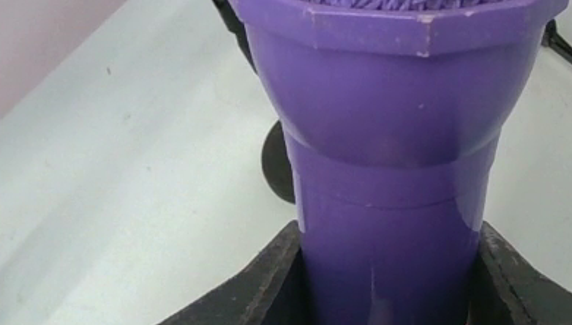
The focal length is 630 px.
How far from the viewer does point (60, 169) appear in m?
0.689

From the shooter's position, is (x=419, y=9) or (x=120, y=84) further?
(x=120, y=84)

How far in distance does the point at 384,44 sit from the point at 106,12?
0.878 m

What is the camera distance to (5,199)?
0.696 m

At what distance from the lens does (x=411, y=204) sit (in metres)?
0.094

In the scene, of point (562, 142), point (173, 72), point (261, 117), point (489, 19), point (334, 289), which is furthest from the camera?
point (173, 72)

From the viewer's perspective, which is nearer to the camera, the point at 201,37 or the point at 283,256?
the point at 283,256

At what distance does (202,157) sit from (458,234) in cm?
52.0

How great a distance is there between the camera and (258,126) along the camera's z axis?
606mm

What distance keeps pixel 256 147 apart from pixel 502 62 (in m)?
0.516

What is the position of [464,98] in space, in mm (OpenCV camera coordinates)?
(24, -8, 80)

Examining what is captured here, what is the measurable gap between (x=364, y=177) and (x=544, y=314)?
32mm

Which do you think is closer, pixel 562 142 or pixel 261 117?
pixel 562 142

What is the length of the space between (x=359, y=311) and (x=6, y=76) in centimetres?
82.3

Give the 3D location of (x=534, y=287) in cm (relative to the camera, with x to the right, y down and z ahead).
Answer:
(3.9, 2.0, 9.5)

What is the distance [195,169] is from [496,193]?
0.284 m

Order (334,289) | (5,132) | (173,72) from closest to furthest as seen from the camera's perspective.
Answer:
(334,289), (173,72), (5,132)

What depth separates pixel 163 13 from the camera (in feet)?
2.579

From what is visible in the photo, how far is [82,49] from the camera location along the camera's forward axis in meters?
0.809

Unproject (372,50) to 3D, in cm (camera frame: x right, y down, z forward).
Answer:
(1.0, -1.3, 7.5)

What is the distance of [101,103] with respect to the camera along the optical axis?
2.385 ft

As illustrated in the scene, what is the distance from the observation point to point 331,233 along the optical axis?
10.4 centimetres

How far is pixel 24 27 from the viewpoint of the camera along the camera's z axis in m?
0.833
